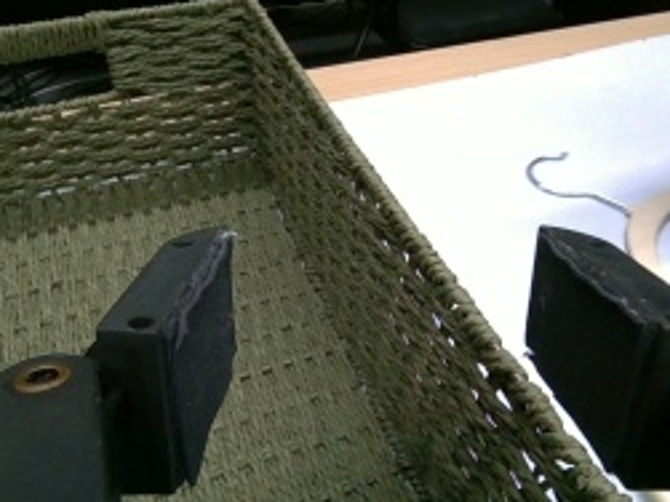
Input: How far does point (447, 228) lie from the point of view of this shot?
(1) 38.4 cm
(2) 70.0 cm
Output: 1
Input: What's the distance to point (577, 292) from the camera position?
(1) 18.8 cm
(2) 9.1 cm
Output: 2
Input: What's the depth to point (108, 174)?
(1) 75.9 cm
(2) 145.4 cm
(3) 20.7 cm
(4) 39.6 cm
Output: 4
Input: Which object has the greater depth, point (372, 377) or point (644, 190)?
(1) point (372, 377)
(2) point (644, 190)
Output: 2
Input: How much further away from here is point (28, 124) than point (497, 348)?
(1) 51.3 cm
(2) 12.0 cm
(3) 31.6 cm
(4) 19.5 cm
Output: 4
